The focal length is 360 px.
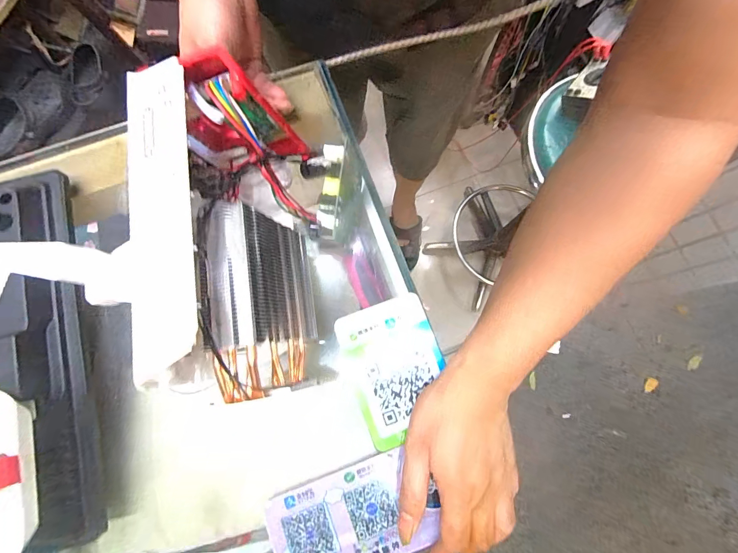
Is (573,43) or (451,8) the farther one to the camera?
(573,43)

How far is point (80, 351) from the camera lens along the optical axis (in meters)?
0.333

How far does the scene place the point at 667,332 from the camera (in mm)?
1330

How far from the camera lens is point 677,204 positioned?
0.779 feet

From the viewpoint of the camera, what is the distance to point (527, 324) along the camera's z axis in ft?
0.900

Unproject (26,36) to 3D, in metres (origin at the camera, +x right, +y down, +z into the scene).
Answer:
(-0.908, -0.635, 0.944)

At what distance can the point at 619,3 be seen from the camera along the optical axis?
77.6 cm

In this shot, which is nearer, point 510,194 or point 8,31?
point 8,31

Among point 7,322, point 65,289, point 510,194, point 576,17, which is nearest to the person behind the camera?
point 7,322

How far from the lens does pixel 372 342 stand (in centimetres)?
34.4

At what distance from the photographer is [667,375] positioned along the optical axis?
1.318m

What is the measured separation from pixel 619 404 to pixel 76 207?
163.6cm

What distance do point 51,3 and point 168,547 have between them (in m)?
1.391

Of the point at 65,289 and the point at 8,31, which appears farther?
the point at 8,31

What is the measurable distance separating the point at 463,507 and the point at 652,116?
0.307 meters

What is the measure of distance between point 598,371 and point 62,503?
1.518 m

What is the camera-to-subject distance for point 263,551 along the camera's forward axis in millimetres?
363

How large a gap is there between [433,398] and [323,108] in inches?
13.02

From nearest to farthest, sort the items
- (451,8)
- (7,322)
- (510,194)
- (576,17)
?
(7,322), (451,8), (576,17), (510,194)

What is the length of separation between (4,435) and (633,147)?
0.485 metres

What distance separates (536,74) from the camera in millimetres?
1128

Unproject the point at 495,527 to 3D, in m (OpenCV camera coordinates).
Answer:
(0.104, 0.206, 0.293)

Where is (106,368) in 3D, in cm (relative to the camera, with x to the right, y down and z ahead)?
(-25.2, 8.8, 34.2)
